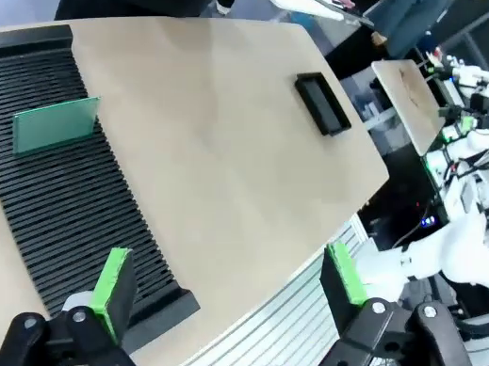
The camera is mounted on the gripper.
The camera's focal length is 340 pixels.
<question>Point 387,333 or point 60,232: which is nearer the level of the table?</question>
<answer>point 60,232</answer>
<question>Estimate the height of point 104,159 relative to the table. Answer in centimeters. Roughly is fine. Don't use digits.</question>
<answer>two centimetres</answer>
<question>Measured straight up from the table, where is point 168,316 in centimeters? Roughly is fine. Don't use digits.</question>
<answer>four centimetres</answer>
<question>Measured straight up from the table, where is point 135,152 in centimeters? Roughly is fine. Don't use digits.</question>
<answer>zero centimetres</answer>
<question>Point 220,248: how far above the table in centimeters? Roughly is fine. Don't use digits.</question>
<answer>zero centimetres</answer>
